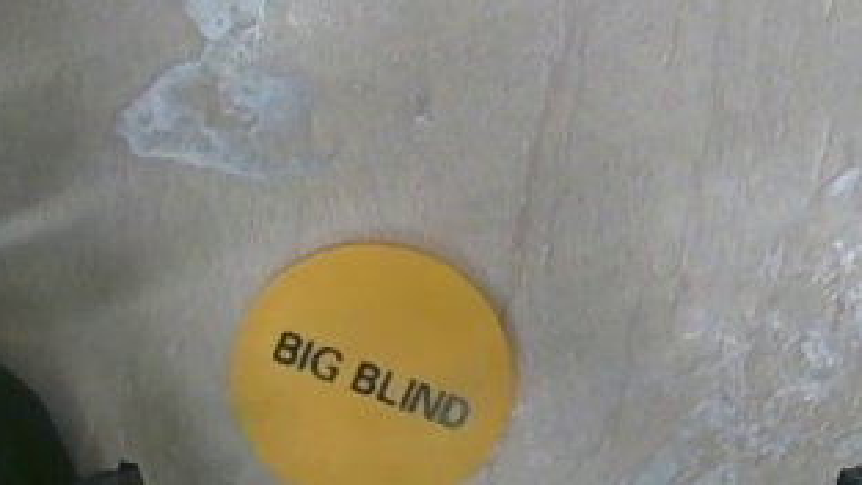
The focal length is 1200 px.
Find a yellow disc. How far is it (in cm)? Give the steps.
Position in the image: (373, 356)
Endpoints: (229, 377), (510, 377)
Size in the image = 510 - 229 = 281 px
True size ≈ 4.8 cm
Depth = focal length × true size / size in the image = 1200 × 4.8 / 281 = 20.5 cm
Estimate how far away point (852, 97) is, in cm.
20.2
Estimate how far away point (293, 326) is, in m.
0.20
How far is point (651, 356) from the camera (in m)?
0.21
